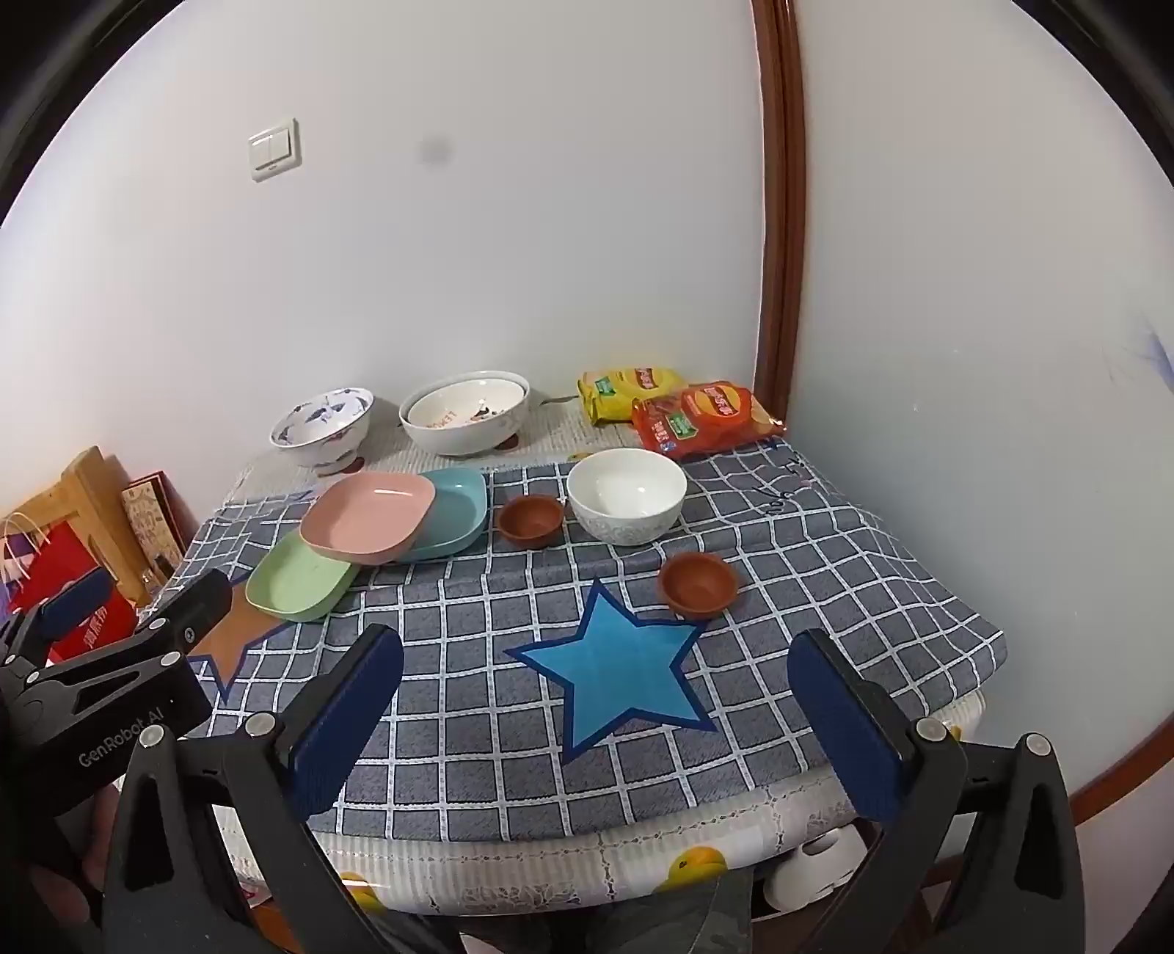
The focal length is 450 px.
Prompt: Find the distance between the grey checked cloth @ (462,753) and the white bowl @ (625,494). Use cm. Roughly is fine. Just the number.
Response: 32

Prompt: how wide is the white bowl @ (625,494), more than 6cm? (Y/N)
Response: Y

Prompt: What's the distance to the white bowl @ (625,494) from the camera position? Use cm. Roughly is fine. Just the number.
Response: 50

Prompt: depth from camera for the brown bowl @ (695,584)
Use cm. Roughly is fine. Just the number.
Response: 41

